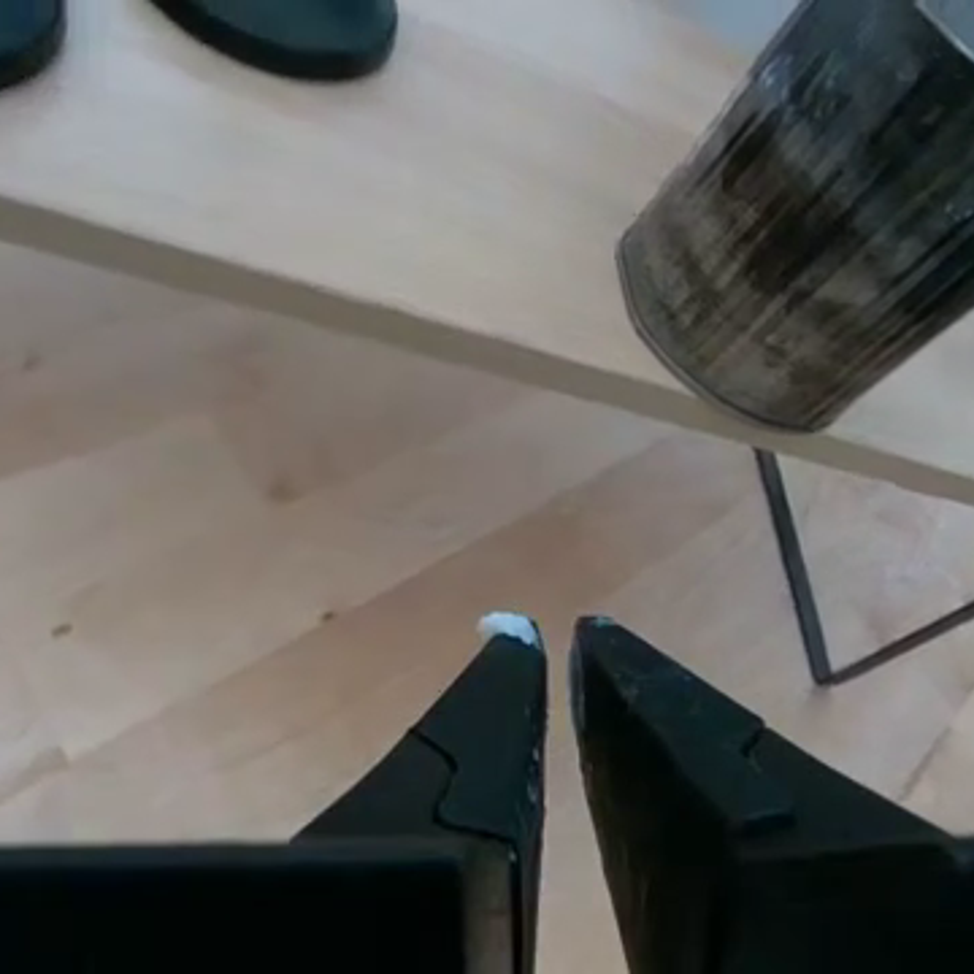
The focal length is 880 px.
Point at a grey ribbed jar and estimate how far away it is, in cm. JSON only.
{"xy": [929, 133], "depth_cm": 16.3}
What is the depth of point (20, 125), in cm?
16.9
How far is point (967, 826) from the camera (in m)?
0.383
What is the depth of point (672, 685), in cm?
8.3
